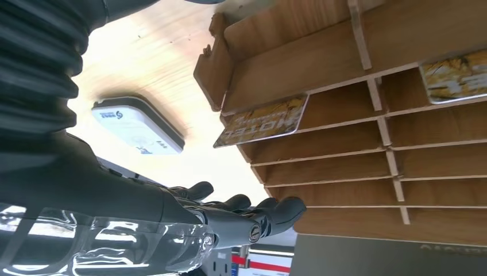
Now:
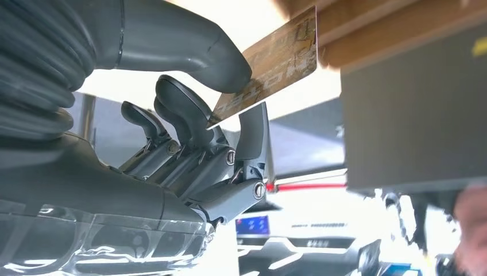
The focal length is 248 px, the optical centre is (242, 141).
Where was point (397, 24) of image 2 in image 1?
[333, 210]
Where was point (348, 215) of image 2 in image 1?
out of view
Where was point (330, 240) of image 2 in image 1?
out of view
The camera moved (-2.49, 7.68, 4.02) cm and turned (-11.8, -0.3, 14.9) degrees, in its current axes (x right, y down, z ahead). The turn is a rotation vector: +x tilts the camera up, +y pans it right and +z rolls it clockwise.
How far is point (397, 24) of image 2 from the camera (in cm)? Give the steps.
In image 1: (333, 210)
Lens distortion: small
Corrected for the turn = (333, 210) rotated by (11.8, 0.3, -14.9) degrees = (340, 133)
Disparity in y = 133 − 24 = 109 px
Pixels from centre = 133 − 141 = -8 px
Depth = (focal length × move down − pixels from centre × move ahead) / disparity = (248 × 7.68 − (-8) × 4.02) / 109 = (1904.64 − (-32.16)) / 109 = 1936.8 / 109 = 17.8 cm
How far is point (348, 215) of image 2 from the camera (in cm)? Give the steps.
In image 1: out of view, so can't triangulate
Estimated depth ≈ 305.9 cm
